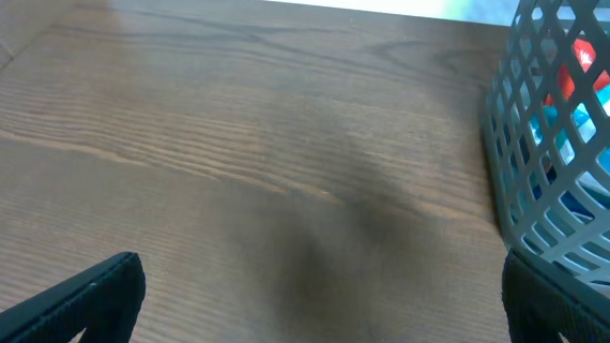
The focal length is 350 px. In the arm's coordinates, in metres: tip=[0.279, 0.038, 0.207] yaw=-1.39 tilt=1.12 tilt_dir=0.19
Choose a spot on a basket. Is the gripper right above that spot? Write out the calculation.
Basket: pixel (569, 194)
Going straight down, the gripper lands: below the picture
Gap right in the picture: about 0.170 m
Gap up in the picture: about 0.085 m
Picture right, in the arm's axes = (cos(yaw), sin(yaw)) = (cos(-1.39), sin(-1.39)) = (0.180, -0.984)
Picture up, in the arm's axes = (-sin(yaw), cos(yaw)) = (0.984, 0.180)
Move = gap right * picture right + gap up * picture up = 0.170 * (0.180, -0.984) + 0.085 * (0.984, 0.180) = (0.114, -0.152) m
New position = tip + move = (0.279, 0.038) + (0.114, -0.152) = (0.393, -0.114) m
Distance to move = sqrt(0.114^2 + (-0.152)^2) = 0.190 m
Lined up (within 0.02 m)? 0.190 >= 0.02, so no
